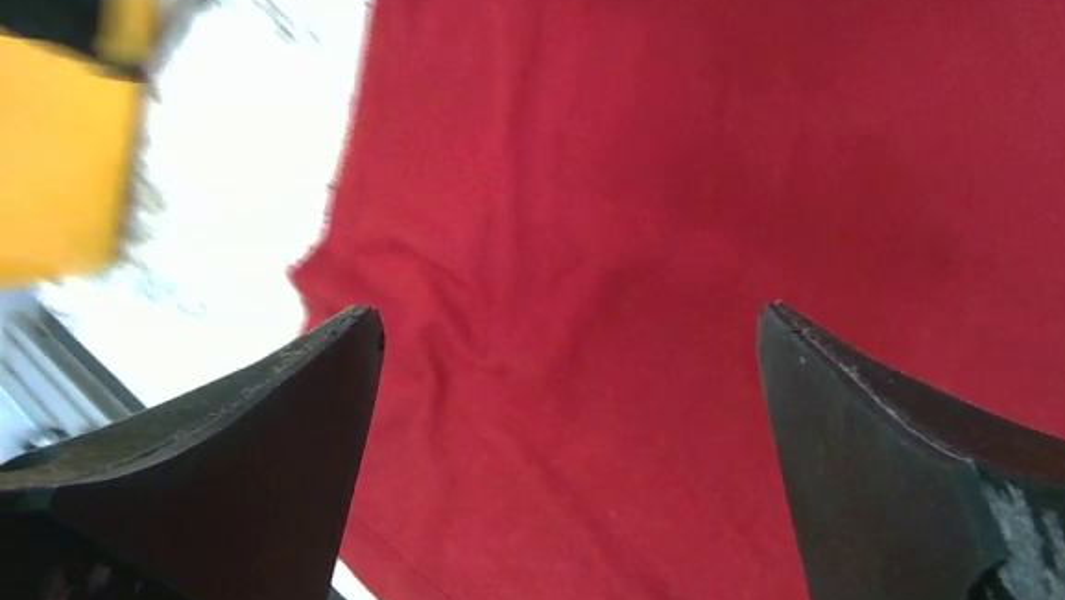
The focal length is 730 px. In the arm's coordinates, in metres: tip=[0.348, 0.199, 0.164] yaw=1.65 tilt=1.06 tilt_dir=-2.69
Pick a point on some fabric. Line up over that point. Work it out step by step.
Fabric: at (825, 47)
Spot straight below the gripper: (791, 301)
Gap right in the image ≈ 0.017 m
Gap up in the image ≈ 0.092 m
Image right, in the arm's axes = (cos(yaw), sin(yaw)) = (cos(1.65), sin(1.65)) = (-0.079, 0.997)
Image up, in the arm's axes = (-sin(yaw), cos(yaw)) = (-0.997, -0.079)
Move = gap right × image right + gap up × image up = 0.017 × (-0.079, 0.997) + 0.092 × (-0.997, -0.079) = (-0.093, 0.010) m
Goal = tip + move = (0.348, 0.199) + (-0.093, 0.010) = (0.255, 0.209) m
Length of the move = √((-0.093)² + 0.010²) = 0.094 m
Already lined up (within 0.02 m)? 0.094 ≥ 0.02, so no
